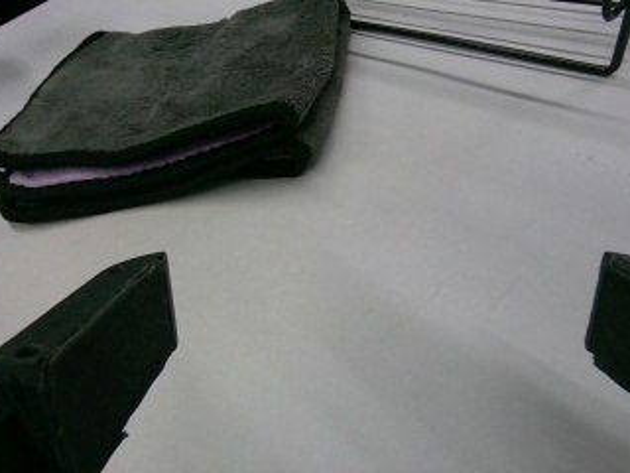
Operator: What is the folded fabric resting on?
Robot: A white surface
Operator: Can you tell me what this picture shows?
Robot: An open dark gripper is seen over a white surface, with a folded dark grey towel and part of a black wire rack farther back.
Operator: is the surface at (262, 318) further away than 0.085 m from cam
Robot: Yes
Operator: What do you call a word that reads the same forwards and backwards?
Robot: It is called a palindrome.
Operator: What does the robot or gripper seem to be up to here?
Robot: The gripper is open over a white surface and holds nothing, so the exact task isn't clear.
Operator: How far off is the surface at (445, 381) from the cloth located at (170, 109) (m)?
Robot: About 0.190 m
